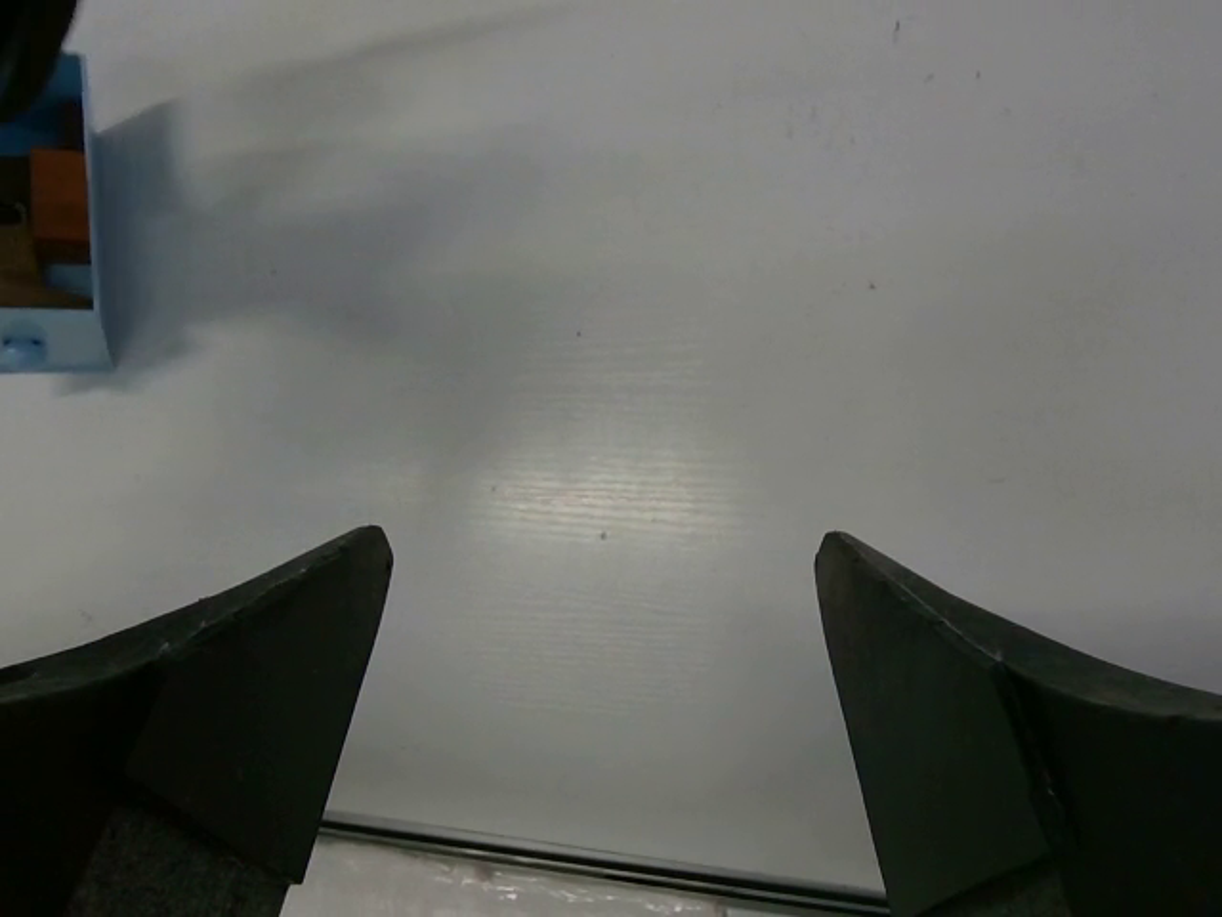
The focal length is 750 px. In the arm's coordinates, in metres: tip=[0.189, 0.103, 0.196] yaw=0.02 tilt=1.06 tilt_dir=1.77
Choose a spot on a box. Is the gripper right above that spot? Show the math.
Box: pixel (48, 287)
Going straight down, the gripper lands at: (746, 562)
Error right in the image ≈ -0.360 m
Error up in the image ≈ 0.143 m
Image right, in the arm's axes = (cos(yaw), sin(yaw)) = (cos(0.02), sin(0.02)) = (1.000, 0.020)
Image up, in the arm's axes = (-sin(yaw), cos(yaw)) = (-0.020, 1.000)
Move = error right × image right + error up × image up = -0.360 × (1.000, 0.020) + 0.143 × (-0.020, 1.000) = (-0.363, 0.136) m
New position = tip + move = (0.189, 0.103) + (-0.363, 0.136) = (-0.174, 0.239) m
Distance to move = √((-0.363)² + 0.136²) = 0.388 m
Lined up (within 0.02 m)? 0.388 ≥ 0.02, so no
